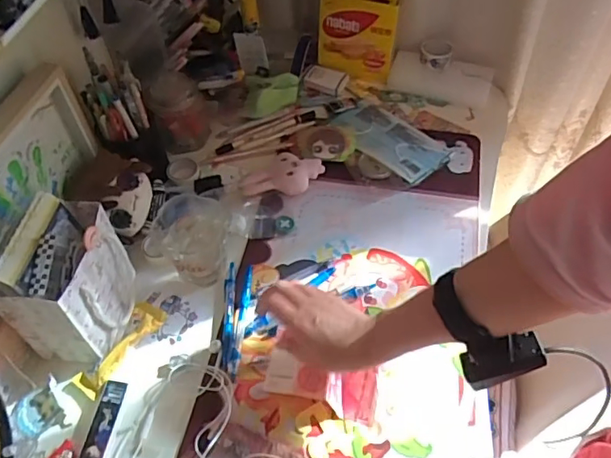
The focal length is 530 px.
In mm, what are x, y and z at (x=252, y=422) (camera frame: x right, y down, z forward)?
(-57, 208, 570)

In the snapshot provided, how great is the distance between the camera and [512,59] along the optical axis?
2.982ft

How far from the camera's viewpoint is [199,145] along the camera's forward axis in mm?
817

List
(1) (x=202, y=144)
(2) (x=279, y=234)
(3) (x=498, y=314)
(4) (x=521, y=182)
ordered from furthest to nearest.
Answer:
(4) (x=521, y=182) → (1) (x=202, y=144) → (2) (x=279, y=234) → (3) (x=498, y=314)

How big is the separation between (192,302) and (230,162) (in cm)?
23.8

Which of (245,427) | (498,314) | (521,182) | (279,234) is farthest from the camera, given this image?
(521,182)

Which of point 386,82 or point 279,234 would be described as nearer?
point 279,234

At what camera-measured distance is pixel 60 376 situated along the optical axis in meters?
0.62

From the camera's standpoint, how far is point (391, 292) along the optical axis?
657 mm

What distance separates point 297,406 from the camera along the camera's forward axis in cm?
57.8

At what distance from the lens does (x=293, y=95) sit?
2.786 feet

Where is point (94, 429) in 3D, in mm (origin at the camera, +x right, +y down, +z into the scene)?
(-220, 209, 549)

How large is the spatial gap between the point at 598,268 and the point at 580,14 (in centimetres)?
49.4

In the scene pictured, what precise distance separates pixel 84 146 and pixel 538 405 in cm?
64.2

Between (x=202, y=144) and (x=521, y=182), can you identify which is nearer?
(x=202, y=144)

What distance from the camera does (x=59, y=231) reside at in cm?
56.7

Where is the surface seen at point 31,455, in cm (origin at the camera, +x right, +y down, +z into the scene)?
(-28.2, 23.4, 54.2)

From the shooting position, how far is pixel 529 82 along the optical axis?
2.692 ft

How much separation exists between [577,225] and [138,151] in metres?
0.58

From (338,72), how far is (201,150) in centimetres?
26.5

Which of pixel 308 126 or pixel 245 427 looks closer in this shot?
pixel 245 427

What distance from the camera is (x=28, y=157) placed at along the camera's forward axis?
602 millimetres

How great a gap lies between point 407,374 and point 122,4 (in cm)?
62.0
